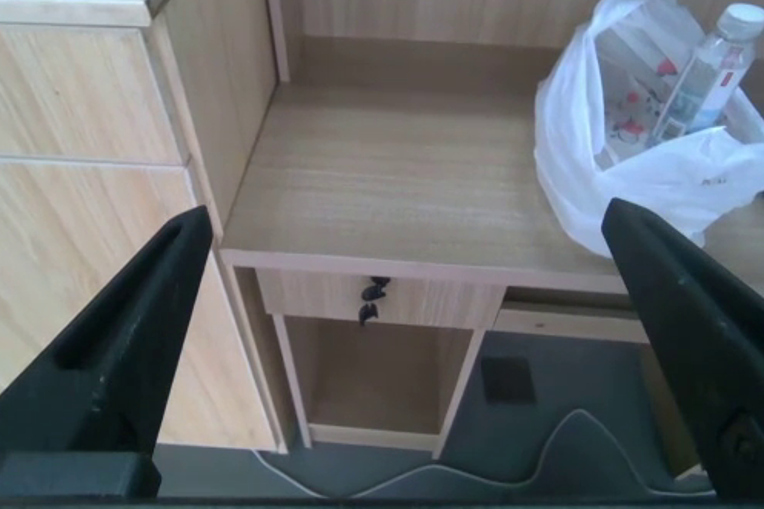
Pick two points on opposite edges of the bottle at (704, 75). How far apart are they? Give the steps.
True size ~ 5.0 cm
Opposite edges: (688, 65), (732, 92)
Size in the image = sqrt((732 - 688)**2 + (92 - 65)**2) = 52 px
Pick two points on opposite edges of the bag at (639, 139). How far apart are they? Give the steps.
True size ~ 24.2 cm
Opposite edges: (572, 40), (702, 230)
Size in the image = sqrt((702 - 572)**2 + (230 - 40)**2) = 230 px
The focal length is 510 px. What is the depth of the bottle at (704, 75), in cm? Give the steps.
Depth = focal length * true size / size in the image = 510 * 5.0 / 52 = 49.0 cm
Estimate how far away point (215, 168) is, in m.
0.48
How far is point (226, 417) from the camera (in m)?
0.83
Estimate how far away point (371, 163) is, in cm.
59.4
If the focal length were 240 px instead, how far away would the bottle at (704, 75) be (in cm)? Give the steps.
Depth = focal length * true size / size in the image = 240 * 5.0 / 52 = 23.1 cm
